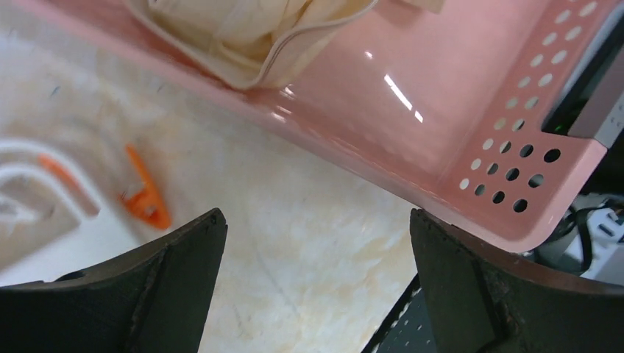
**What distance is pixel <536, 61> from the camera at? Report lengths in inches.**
Somewhere near 7.9 in.

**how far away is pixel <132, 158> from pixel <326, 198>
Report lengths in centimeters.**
12.5 cm

